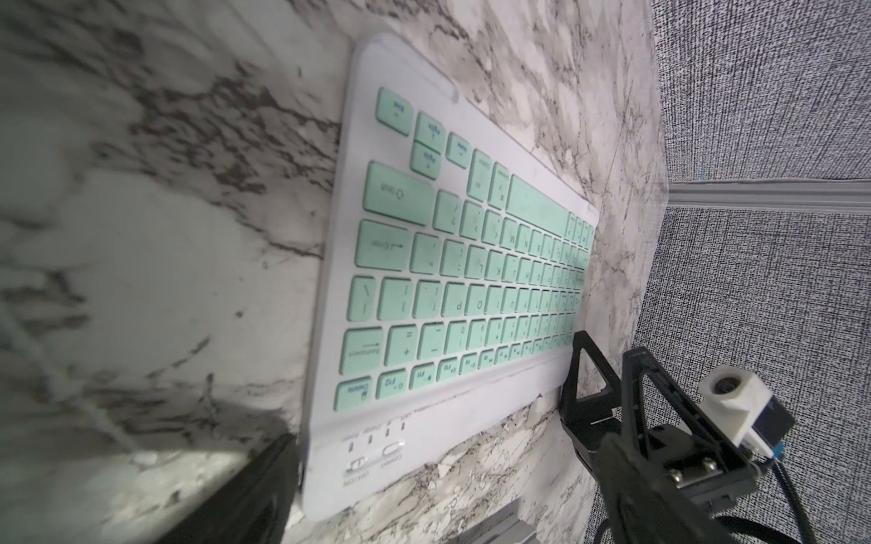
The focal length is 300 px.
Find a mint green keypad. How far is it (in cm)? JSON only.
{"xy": [446, 221], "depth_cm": 12.8}
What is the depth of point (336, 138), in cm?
8.7
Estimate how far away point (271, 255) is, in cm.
8.0
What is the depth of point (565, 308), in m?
0.257
